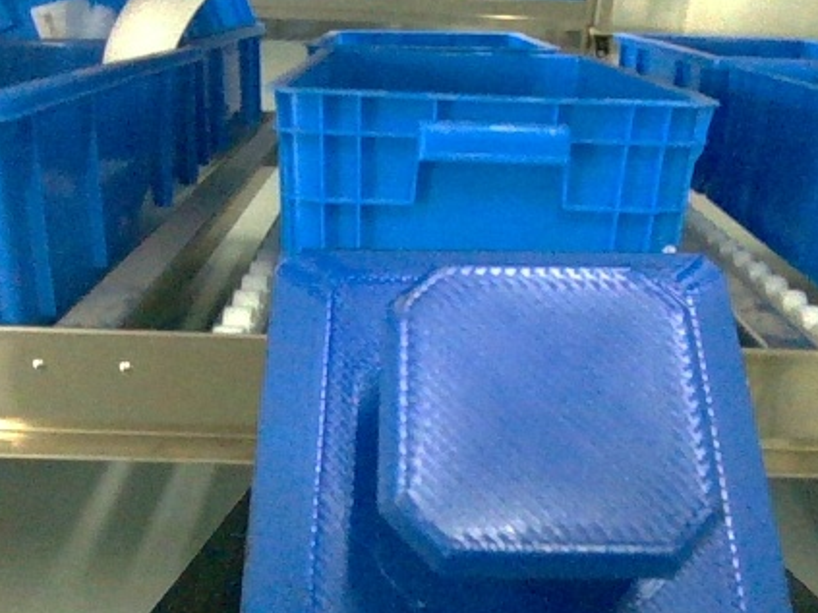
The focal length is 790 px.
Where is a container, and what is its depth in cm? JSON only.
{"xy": [515, 538], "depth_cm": 5.7}
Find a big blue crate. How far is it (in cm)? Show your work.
Pixel: (416, 147)
Edges: (281, 150), (701, 147)
Size in pixels = √((701 - 281)² + (150 - 147)²) = 420 px
True size ≈ 29.9 cm
Distance = focal length × true size / size in pixels = 790 × 29.9 / 420 = 56.2 cm
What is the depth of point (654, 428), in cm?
6.3
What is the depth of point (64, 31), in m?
0.931
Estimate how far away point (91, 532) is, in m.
0.891
